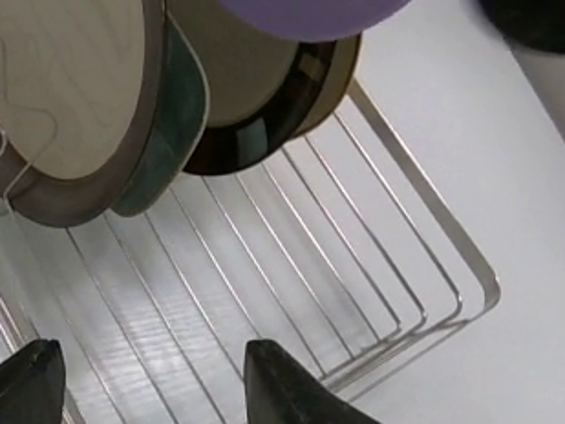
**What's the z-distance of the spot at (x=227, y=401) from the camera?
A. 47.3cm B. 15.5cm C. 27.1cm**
A

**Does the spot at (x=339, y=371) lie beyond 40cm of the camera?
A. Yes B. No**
A

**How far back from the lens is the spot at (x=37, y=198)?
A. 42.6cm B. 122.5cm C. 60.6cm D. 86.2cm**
A

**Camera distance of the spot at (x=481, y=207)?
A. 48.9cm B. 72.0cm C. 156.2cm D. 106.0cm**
B

